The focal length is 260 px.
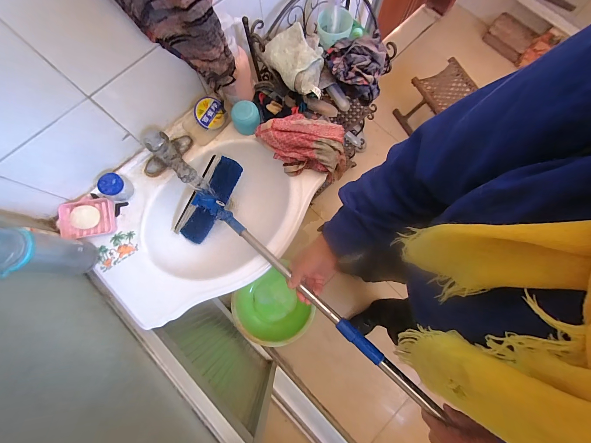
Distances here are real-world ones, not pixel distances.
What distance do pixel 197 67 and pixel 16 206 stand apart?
17.85 inches

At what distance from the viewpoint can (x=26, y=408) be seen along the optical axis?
1.142ft

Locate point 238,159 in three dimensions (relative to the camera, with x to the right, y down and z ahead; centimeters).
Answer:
(-14.3, -15.8, 66.6)

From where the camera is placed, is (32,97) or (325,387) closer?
(32,97)

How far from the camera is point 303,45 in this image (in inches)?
23.93

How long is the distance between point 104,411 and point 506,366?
558mm

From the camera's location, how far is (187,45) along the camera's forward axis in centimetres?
49.6

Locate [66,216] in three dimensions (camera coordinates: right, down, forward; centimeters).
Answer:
(-51.3, -1.1, 59.0)

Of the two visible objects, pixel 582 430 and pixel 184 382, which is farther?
pixel 184 382

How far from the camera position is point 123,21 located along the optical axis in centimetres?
42.1

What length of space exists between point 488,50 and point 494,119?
6.630 feet

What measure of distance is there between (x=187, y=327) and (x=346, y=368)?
2.464ft

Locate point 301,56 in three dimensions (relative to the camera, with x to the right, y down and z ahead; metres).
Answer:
(0.015, -0.372, 0.592)

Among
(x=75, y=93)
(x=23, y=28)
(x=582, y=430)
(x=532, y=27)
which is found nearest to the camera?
(x=582, y=430)

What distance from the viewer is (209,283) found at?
0.577 meters

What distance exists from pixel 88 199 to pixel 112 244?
4.63 inches

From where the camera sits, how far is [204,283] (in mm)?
577

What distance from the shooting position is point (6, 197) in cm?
49.5

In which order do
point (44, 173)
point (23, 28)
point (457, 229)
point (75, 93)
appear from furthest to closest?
point (44, 173) → point (75, 93) → point (23, 28) → point (457, 229)

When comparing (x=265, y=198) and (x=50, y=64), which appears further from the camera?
(x=265, y=198)

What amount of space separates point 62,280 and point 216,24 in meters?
0.573

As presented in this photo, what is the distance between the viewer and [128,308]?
0.578 m

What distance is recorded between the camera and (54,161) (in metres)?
0.542
